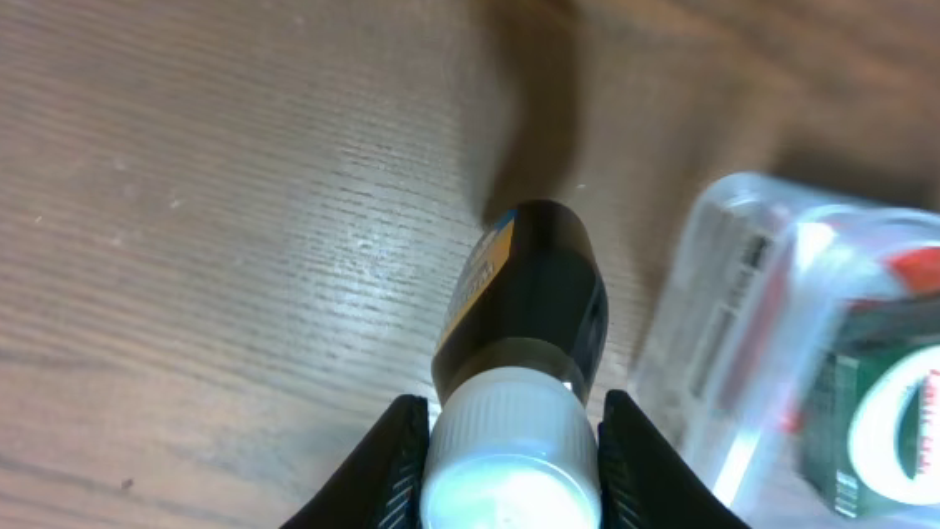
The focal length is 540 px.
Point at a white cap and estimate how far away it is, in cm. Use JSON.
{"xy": [511, 469], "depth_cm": 7.1}
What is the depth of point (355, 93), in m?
0.197
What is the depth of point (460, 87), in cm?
19.8
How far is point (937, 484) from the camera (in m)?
0.171
